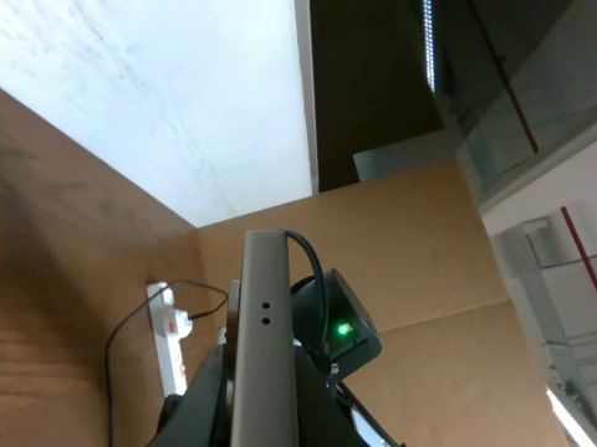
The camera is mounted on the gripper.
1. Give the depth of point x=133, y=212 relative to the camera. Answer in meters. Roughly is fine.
0.76 m.
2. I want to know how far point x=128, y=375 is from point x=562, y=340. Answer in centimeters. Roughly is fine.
334 cm.
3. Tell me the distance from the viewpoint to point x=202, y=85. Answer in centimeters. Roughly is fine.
56 cm.
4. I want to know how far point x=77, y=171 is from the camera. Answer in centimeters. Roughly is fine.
58 cm.
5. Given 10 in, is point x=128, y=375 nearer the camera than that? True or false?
False.
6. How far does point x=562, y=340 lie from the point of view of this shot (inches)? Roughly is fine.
120 in.
